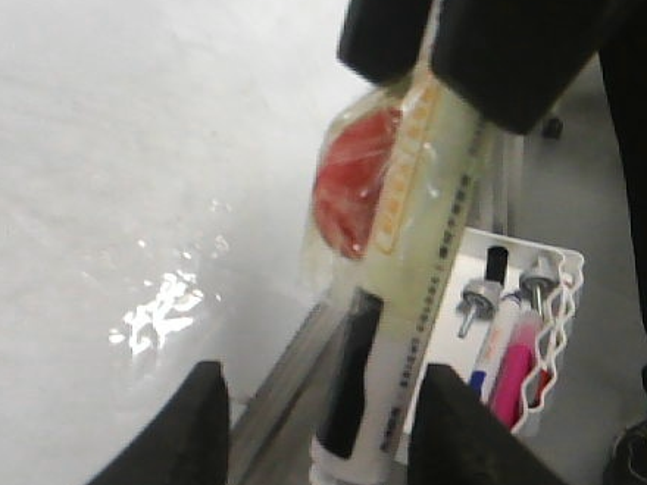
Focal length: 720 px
[request] I'd like the distance from the camera to the point at column 444, row 27.
[reply] It's 0.104 m away.
[request] Estimate the distance between the camera and the point at column 236, row 441.
[reply] Depth: 0.217 m.
[request] Give me the range from the camera to the point at column 143, row 169.
[reply] About 0.243 m.
[request] I'm checking: the point at column 168, row 271 further than 0.14 m from the camera?
[reply] yep
